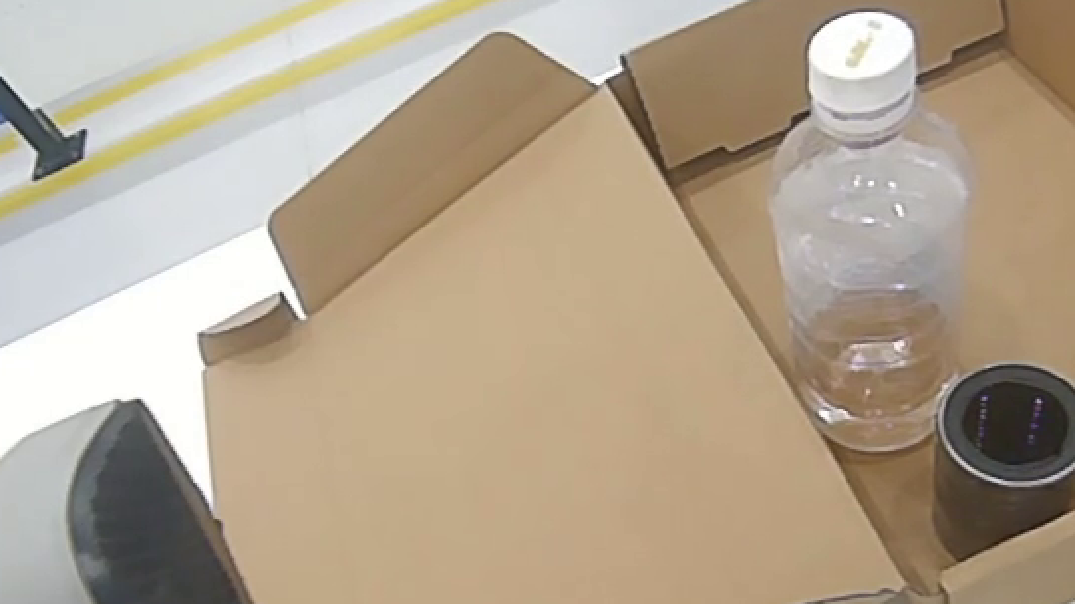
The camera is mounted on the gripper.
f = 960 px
1. Would a ruler show the bottle as wider than 1.6in?
Yes.
2. camera to the bottle distance pls
A rough figure will do.
Around 12in.
